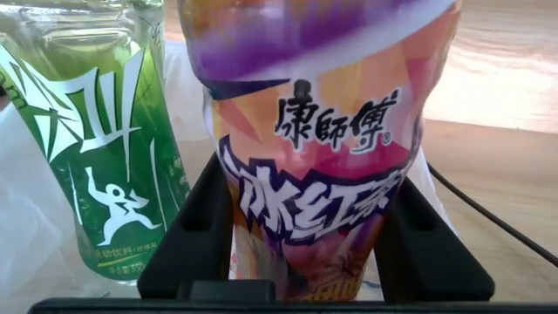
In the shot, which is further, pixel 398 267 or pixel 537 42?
pixel 537 42

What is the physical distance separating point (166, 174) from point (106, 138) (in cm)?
3.8

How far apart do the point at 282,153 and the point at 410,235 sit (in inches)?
1.71

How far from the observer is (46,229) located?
0.151m

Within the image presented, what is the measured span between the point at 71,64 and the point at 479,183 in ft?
1.084

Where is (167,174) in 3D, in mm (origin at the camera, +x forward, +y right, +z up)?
(147, -57, -11)

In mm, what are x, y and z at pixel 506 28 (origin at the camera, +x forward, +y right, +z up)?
(330, 264, 144)

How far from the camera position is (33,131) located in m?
0.114

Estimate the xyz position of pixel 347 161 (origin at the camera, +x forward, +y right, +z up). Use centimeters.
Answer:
(6.3, 1.5, -0.2)

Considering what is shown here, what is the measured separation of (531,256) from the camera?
206mm

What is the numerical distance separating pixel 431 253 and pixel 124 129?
0.118 metres

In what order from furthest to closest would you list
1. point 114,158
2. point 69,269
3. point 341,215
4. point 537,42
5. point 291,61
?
point 537,42 → point 69,269 → point 114,158 → point 341,215 → point 291,61

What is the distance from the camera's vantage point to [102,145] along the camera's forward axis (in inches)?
4.57

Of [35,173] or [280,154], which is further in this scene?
[35,173]

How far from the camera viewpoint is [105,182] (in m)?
0.127

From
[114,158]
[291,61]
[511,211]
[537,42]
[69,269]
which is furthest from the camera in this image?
[537,42]

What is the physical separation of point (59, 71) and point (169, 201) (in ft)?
0.262

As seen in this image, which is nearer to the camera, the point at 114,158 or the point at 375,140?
the point at 375,140

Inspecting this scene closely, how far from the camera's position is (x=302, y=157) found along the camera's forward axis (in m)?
0.063

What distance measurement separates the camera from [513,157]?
12.78 inches

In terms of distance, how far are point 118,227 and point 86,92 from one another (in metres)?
0.071

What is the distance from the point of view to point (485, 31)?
0.336 m

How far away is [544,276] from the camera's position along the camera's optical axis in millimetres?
194
